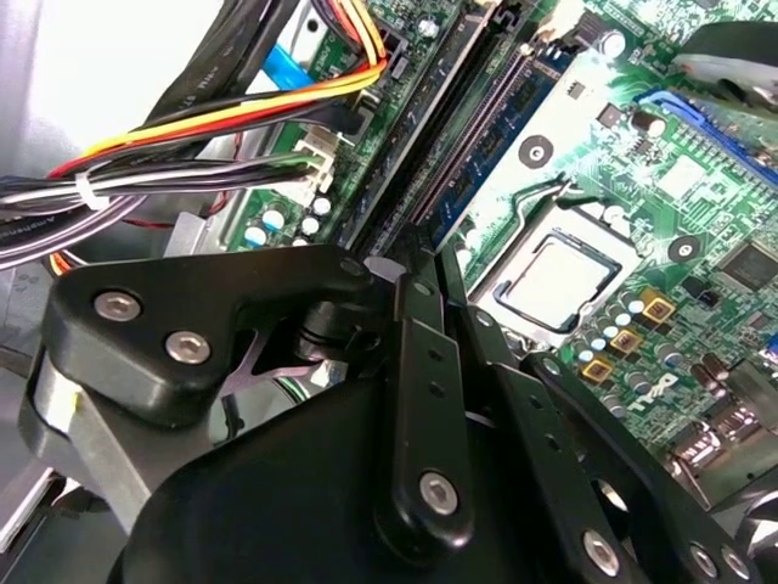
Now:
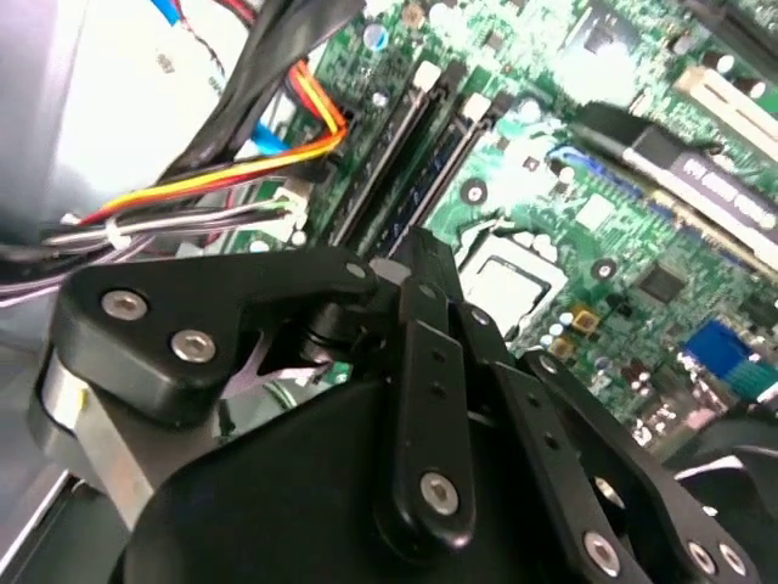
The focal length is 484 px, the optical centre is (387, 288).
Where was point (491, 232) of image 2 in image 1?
[554, 202]
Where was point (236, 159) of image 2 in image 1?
[248, 95]
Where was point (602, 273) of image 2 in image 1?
[682, 253]
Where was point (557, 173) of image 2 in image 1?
[644, 127]
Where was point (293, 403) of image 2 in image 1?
[307, 395]
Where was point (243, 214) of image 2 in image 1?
[256, 170]
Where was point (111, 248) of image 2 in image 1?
[87, 210]
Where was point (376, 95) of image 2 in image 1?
[423, 22]
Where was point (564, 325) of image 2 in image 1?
[632, 315]
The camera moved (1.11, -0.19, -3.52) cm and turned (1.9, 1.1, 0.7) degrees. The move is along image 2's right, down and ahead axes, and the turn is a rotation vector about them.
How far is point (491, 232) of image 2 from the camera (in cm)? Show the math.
Same point in image 1: (554, 202)
Lens distortion: small
With the camera's turn undone = (554, 202) rotated by (-1.9, -1.1, -0.7) degrees = (542, 217)
Shift in x = 542 - 491 = 51 px
Pixels from centre = 542 - 387 = 155 px
Depth = (focal length * move right - pixels from centre * move ahead) / shift = (484 * 1.11 - 155 * (-3.52)) / 51 = (537.24 - (-545.6)) / 51 = 1082.84 / 51 = 21.2 cm
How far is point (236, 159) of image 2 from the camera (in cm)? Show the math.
Same point in image 1: (248, 95)
Lens distortion: small
With the camera's turn undone = (248, 95) rotated by (-1.9, -1.1, -0.7) degrees = (237, 114)
Shift in y = 114 - 159 = -45 px
Pixels from centre = 114 - 288 = -174 px
Depth = (focal length * move down - pixels from centre * move ahead) / shift = (484 * (-0.19) - (-174) * (-3.52)) / (-45) = (-91.96 - 612.48) / (-45) = -704.44 / (-45) = 15.7 cm
